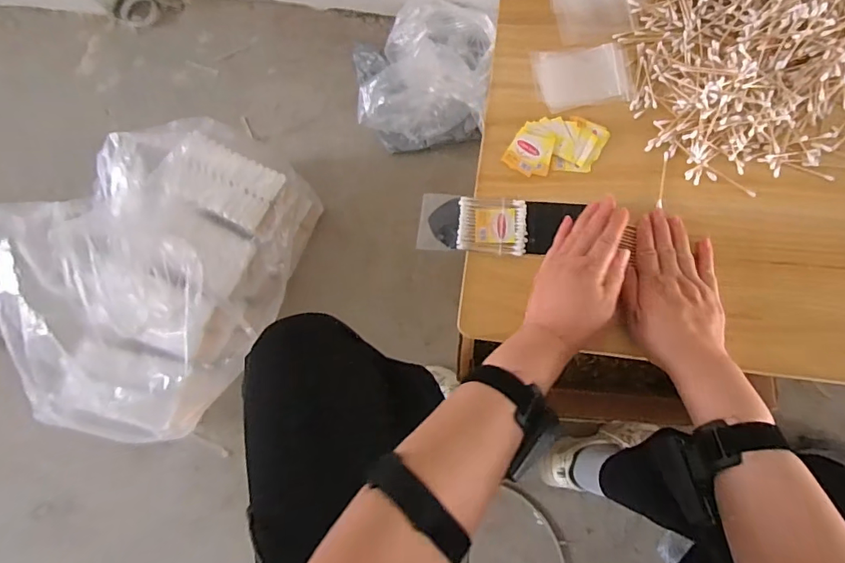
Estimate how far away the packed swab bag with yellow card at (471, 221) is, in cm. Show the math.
Opposite edges: (418, 221), (526, 228)
Actual size ≈ 12.2 cm
Apparent size = √((526 − 418)² + (228 − 221)²) = 108 px
Focal length ≈ 470 px
Depth = focal length × actual size ÷ apparent size = 470 × 12.2 ÷ 108 = 53.1 cm
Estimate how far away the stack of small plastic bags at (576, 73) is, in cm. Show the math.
Opposite edges: (535, 82), (629, 68)
Actual size ≈ 11.6 cm
Apparent size = √((629 − 535)² + (82 − 68)²) = 95 px
Depth = focal length × actual size ÷ apparent size = 470 × 11.6 ÷ 95 = 57.4 cm
